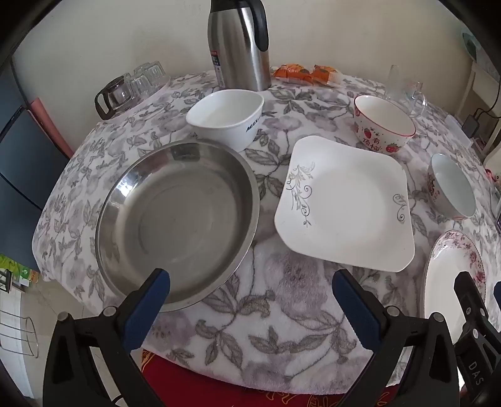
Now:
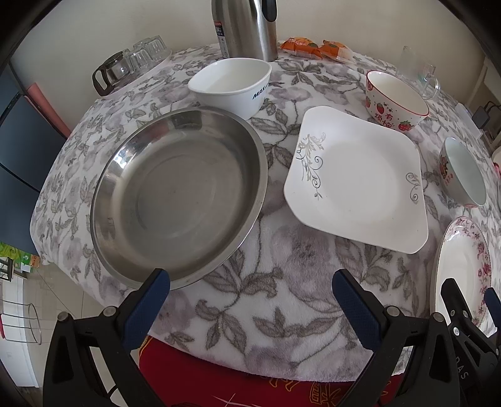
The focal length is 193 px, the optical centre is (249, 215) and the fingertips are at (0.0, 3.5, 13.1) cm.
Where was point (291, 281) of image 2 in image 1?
[283, 302]
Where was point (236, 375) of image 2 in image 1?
[233, 389]
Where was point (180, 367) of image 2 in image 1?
[181, 381]
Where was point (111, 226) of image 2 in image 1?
[115, 251]
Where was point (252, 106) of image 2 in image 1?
[246, 138]
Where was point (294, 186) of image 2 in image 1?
[284, 215]
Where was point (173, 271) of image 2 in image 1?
[174, 293]
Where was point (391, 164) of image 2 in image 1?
[379, 187]
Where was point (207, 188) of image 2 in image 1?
[204, 216]
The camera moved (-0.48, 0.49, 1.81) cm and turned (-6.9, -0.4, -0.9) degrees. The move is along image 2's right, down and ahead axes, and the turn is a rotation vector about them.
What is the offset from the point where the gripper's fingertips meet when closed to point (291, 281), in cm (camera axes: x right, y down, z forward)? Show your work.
Same point in image 1: (283, 302)
Lens distortion: small
With the camera's turn undone = (283, 302) rotated by (6.9, 0.4, 0.9) degrees = (282, 276)
Shift in x = 282 − 291 = -9 px, too small to triangulate
Depth by eye ≈ 16.9 cm
Right of the camera ≈ 3.9 cm
Down from the camera ≈ 6.2 cm
Offset = (right, down, depth) − fingertips = (3.9, 6.2, 16.9) − (0.0, 3.5, 13.1) = (3.9, 2.7, 3.8) cm
Between the fingers? no
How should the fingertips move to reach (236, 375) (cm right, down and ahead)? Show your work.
Same point in image 1: (233, 389)
Lens distortion: too large to triangulate
Depth by eye ≈ 13.9 cm
Right of the camera ≈ -1.3 cm
Down from the camera ≈ 15.6 cm
Offset = (right, down, depth) − fingertips = (-1.3, 15.6, 13.9) − (0.0, 3.5, 13.1) = (-1.3, 12.1, 0.8) cm
Between the fingers? no
